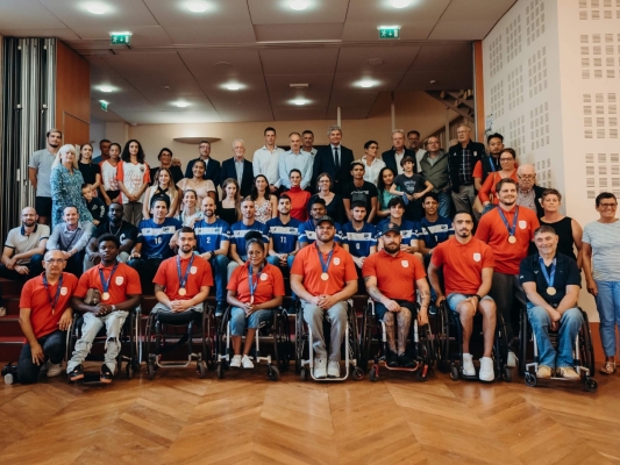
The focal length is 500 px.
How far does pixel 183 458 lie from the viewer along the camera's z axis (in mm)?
2323

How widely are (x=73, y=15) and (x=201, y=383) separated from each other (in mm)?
4557

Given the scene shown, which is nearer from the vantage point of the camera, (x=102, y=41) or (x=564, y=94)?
(x=564, y=94)

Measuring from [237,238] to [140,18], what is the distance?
9.76 feet

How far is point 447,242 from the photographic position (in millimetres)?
4163

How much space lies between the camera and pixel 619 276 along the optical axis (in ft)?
13.5

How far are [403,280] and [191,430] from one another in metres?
2.05

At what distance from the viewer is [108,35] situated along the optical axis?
6370 millimetres

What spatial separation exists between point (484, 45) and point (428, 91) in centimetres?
246

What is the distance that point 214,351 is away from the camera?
13.8ft

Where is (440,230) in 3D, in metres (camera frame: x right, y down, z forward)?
(1.31, -0.02, 5.02)

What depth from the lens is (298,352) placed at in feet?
12.7

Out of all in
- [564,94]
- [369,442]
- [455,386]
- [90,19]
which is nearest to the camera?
[369,442]

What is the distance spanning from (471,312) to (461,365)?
503 mm

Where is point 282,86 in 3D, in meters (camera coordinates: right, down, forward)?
(-0.49, -2.54, 8.69)

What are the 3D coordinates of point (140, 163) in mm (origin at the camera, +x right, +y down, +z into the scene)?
(-2116, -862, 6233)

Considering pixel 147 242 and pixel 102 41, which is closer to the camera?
pixel 147 242

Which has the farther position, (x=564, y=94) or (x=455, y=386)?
(x=564, y=94)

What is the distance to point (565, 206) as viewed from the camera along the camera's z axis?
4.62m

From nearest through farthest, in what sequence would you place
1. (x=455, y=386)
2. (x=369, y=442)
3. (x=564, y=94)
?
(x=369, y=442) → (x=455, y=386) → (x=564, y=94)

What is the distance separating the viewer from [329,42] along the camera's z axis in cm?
666

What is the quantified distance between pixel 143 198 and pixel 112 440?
3954 millimetres

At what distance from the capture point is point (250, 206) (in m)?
5.12
